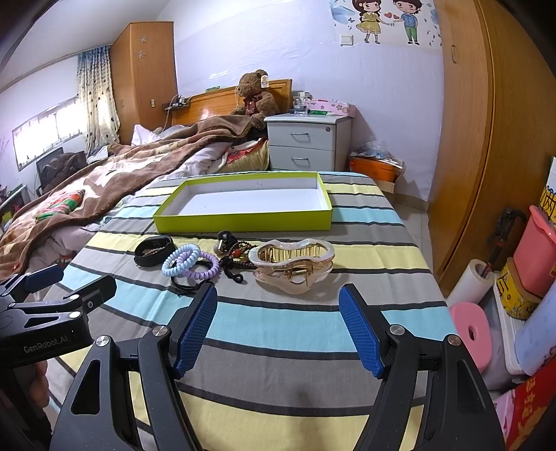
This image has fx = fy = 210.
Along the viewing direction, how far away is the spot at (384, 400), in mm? Roughly 41 millimeters.
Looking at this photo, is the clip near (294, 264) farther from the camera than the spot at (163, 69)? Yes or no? No.
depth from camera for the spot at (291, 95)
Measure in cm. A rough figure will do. Estimated at 131 centimeters.
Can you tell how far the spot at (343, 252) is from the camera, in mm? It's about 263 millimeters away.
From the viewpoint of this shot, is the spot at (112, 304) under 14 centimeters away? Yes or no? No.
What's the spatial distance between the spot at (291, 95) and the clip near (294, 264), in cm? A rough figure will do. approx 151 centimeters
